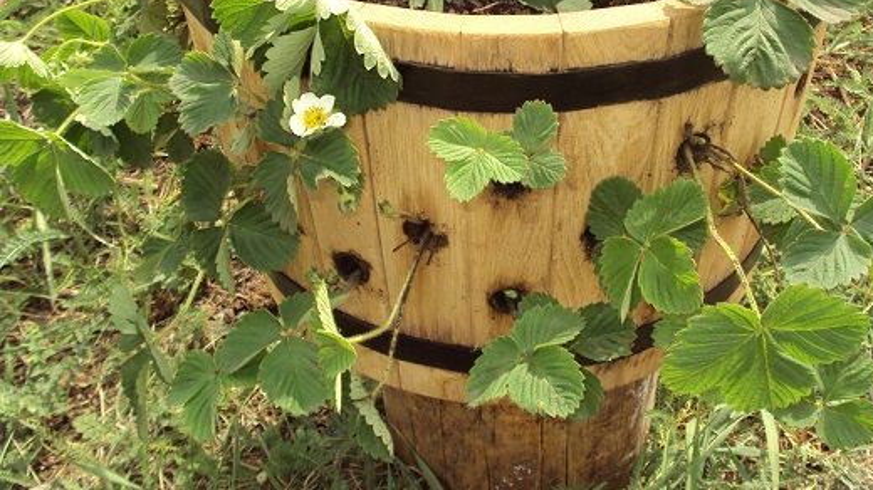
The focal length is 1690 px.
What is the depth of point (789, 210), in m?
1.00
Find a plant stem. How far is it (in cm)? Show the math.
Pixel: (721, 239)
Edge pixels: (684, 145), (757, 314)
Span in pixels = sqrt((757 - 684)^2 + (314 - 145)^2) = 184 px
Physical span ≈ 10.6 cm
Distance from the camera = focal length * physical span / span in pixels = 1690 * 10.6 / 184 = 97.4 cm
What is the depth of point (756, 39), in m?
0.91
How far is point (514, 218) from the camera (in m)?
0.97
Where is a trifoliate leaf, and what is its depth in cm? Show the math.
Pixel: (763, 349)
Edge pixels: (662, 376), (865, 321)
Span in pixels = sqrt((865 - 662)^2 + (376 - 321)^2) = 210 px
Physical span ≈ 11.5 cm
Distance from the camera = focal length * physical span / span in pixels = 1690 * 11.5 / 210 = 92.5 cm
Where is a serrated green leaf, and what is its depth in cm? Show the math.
Pixel: (757, 41)
Edge pixels: (704, 19), (810, 61)
Span in pixels = sqrt((810 - 704)^2 + (61 - 19)^2) = 114 px
Physical span ≈ 6.2 cm
Distance from the camera = focal length * physical span / span in pixels = 1690 * 6.2 / 114 = 91.9 cm
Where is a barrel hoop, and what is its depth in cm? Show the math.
Pixel: (521, 86)
Edge pixels: (178, 0), (722, 81)
Span in pixels = sqrt((722 - 178)^2 + (81 - 0)^2) = 550 px
Physical span ≈ 29.7 cm
Distance from the camera = focal length * physical span / span in pixels = 1690 * 29.7 / 550 = 91.3 cm
